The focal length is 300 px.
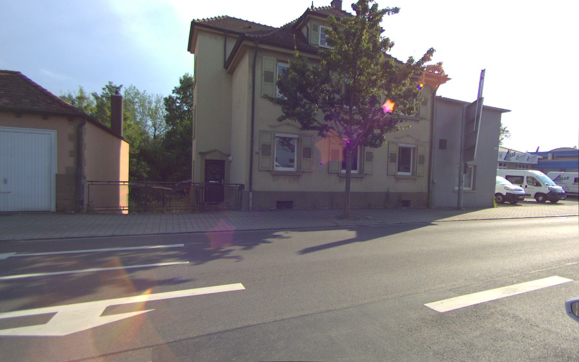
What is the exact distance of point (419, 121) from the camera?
15.3 m

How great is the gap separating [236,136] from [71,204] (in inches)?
256

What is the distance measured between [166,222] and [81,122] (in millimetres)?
4822

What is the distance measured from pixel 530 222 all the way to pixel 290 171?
9347mm

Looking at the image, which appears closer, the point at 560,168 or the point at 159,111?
the point at 560,168

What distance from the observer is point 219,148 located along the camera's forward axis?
14934 mm

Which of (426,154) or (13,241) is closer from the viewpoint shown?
(13,241)

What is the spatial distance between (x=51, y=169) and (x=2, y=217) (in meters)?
1.95

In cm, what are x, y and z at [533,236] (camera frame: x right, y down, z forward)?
(673, 143, 827)

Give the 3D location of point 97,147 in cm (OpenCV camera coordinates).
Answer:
(-802, -144, 1228)

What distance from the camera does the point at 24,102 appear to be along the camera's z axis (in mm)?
9357

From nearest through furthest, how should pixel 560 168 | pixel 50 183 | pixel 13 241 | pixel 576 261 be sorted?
pixel 576 261, pixel 13 241, pixel 50 183, pixel 560 168

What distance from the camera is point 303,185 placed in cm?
1307

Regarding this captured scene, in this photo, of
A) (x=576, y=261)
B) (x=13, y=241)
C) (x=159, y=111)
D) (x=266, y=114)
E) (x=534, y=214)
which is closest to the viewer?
(x=576, y=261)

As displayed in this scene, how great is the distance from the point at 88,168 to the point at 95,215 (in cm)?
272

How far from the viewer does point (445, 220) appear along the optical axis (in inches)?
445

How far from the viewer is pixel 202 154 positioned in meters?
14.7

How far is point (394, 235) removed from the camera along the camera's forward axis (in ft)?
26.1

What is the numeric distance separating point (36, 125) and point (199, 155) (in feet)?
20.6

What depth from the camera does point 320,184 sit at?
13.3m

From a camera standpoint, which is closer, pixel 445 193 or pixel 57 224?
pixel 57 224

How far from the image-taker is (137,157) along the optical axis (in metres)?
32.7

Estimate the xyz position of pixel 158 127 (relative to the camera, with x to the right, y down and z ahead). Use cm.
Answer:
(-2917, -1178, 6497)
